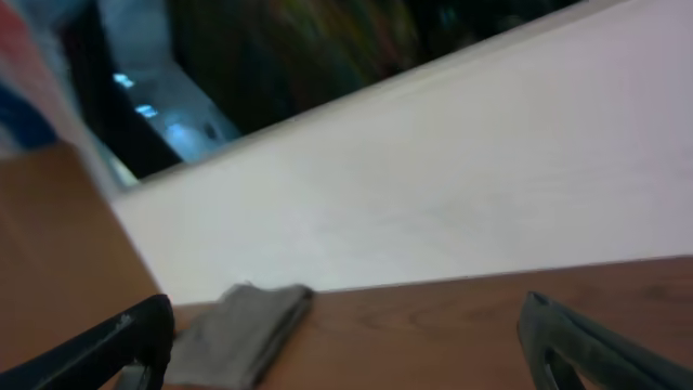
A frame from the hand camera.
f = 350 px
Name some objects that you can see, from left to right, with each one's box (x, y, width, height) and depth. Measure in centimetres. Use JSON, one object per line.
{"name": "brown cardboard box", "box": [0, 144, 158, 228], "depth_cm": 86.5}
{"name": "gray cloth", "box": [165, 285, 148, 105], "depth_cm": 66.4}

